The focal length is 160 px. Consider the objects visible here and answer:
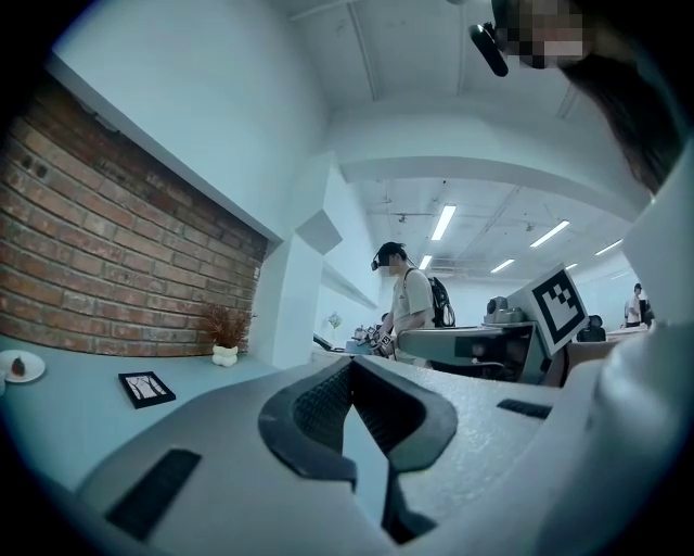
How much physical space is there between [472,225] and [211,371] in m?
4.337

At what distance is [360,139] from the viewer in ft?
3.755

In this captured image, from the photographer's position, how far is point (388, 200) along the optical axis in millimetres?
2698

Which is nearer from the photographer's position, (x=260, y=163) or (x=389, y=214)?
(x=260, y=163)

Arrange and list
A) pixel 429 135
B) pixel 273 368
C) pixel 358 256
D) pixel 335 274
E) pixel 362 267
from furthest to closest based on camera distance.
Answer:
pixel 362 267
pixel 358 256
pixel 335 274
pixel 429 135
pixel 273 368

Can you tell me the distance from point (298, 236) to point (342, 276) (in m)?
1.007

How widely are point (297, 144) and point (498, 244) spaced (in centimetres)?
502.9

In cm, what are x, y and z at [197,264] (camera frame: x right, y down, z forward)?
(-64.2, -5.3, 55.3)

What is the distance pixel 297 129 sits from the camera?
898 mm

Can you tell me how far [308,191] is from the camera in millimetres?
961

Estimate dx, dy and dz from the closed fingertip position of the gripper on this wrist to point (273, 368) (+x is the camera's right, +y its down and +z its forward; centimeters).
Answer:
(-35.9, 37.9, 56.2)

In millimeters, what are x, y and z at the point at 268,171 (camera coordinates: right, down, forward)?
(-427, -564, 734)

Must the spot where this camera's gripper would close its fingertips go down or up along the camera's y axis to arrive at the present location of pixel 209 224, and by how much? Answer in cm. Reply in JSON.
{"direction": "up", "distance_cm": 29.0}

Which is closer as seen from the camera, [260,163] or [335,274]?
[260,163]

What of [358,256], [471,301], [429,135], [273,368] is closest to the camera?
[273,368]

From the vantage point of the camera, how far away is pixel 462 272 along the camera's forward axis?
4594 millimetres

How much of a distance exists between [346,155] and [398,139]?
436 mm

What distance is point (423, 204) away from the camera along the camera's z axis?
273.1cm

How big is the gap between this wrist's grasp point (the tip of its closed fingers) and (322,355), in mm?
1148

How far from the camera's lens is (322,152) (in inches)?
48.15

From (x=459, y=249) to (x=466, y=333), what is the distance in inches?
195.31

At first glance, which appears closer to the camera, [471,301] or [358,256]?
[358,256]

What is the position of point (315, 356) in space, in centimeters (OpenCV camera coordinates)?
(-24.6, 58.8, 112.1)

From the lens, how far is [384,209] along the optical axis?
9.744 feet

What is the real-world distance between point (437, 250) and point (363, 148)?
3.923 meters

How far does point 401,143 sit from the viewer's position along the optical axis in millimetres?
1019

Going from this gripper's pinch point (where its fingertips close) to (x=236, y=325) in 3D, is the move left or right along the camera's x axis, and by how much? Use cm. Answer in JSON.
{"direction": "left", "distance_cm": 46.8}
